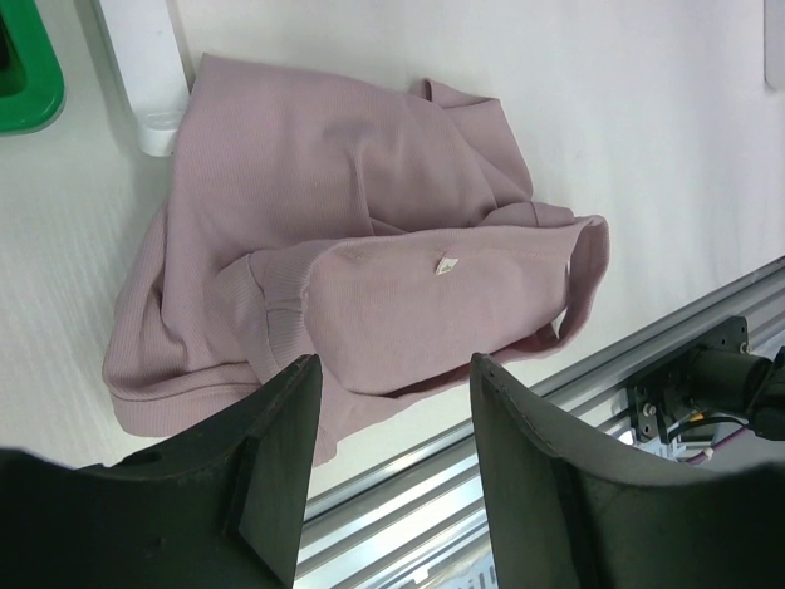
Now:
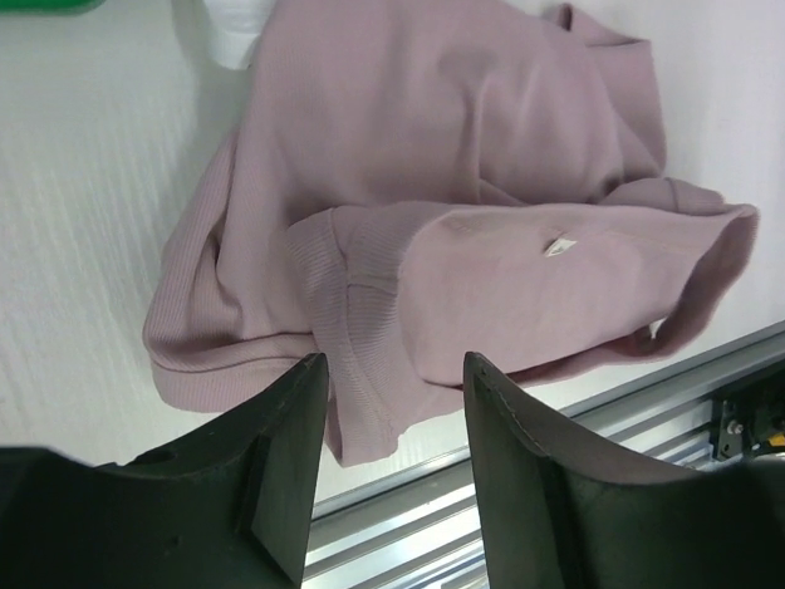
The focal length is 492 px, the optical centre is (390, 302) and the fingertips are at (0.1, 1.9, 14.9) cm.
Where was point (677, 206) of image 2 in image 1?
[538, 222]
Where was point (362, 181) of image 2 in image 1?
[272, 231]
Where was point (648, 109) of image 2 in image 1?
[508, 150]
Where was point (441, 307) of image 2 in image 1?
[355, 325]
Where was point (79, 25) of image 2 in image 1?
[35, 136]
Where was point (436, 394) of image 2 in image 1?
[365, 403]
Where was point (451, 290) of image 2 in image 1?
[361, 311]
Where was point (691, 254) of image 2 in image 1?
[558, 259]
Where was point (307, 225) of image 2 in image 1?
[230, 269]
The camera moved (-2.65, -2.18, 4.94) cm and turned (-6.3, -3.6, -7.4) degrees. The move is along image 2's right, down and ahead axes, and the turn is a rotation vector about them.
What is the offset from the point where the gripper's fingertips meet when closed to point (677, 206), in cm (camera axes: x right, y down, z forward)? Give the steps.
In image 1: (538, 222)
Lens distortion: small
With the camera's turn undone = (538, 222) rotated by (6.3, 3.6, 7.4) degrees = (589, 186)
Parallax in x = 589 - 677 = -88 px
Pixels from centre = 589 - 390 = 199 px
Depth = (focal length * move right - pixels from centre * move ahead) / parallax = (492 * (-2.65) - 199 * 4.94) / (-88) = (-1303.8 - 983.06) / (-88) = -2286.86 / (-88) = 26.0 cm
Right of the camera ~ 15.4 cm
Down from the camera ~ -5.1 cm
From the fingertips = (right, down, depth) - fingertips = (15.4, -5.1, 26.0) - (0.1, 1.9, 14.9) = (15.3, -7.0, 11.1) cm
Is that point where the fingertips would close? no
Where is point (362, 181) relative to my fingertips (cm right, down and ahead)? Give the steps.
In image 1: (272, 231)
Lens distortion: small
With the camera's turn undone = (272, 231) rotated by (6.3, 3.6, 7.4) degrees = (315, 163)
Parallax in x = 315 - 362 = -47 px
Pixels from centre = 315 - 390 = -75 px
Depth = (focal length * move right - pixels from centre * move ahead) / parallax = (492 * (-2.65) - (-75) * 4.94) / (-47) = (-1303.8 - (-370.5)) / (-47) = -933.3 / (-47) = 19.9 cm
Right of the camera = (x - centre x) * depth / focal length = (362 - 390) * 19.9 / 492 = -1.1 cm
Down from the camera = (y - centre y) * depth / focal length = (181 - 302) * 19.9 / 492 = -4.9 cm
From the fingertips = (right, down, depth) - fingertips = (-1.1, -4.9, 19.9) - (0.1, 1.9, 14.9) = (-1.2, -6.8, 5.0) cm
Is that point where the fingertips would close? no
